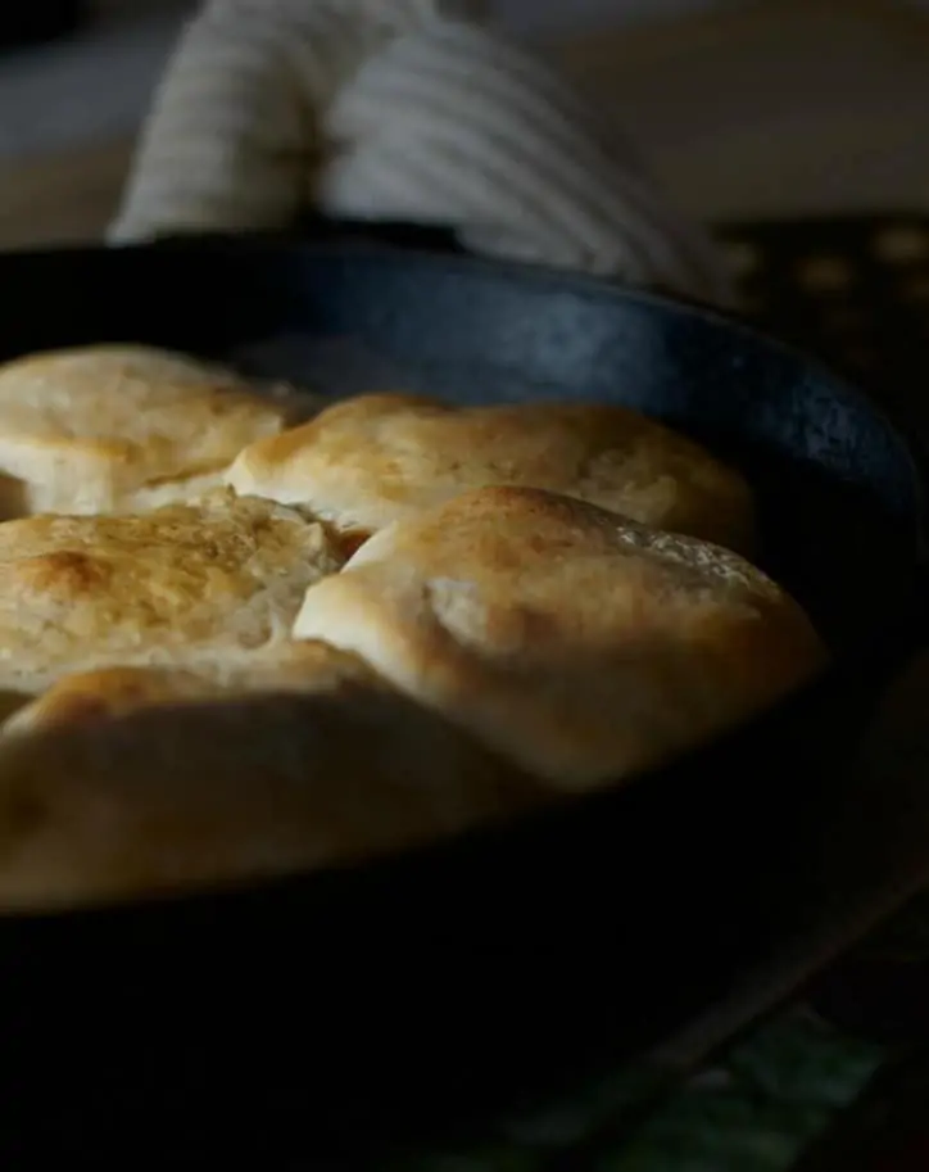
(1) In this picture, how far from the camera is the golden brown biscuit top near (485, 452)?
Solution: 45.5 centimeters
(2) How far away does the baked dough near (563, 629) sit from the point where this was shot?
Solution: 38.0 centimeters
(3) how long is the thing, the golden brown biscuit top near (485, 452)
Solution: 8.7 centimeters
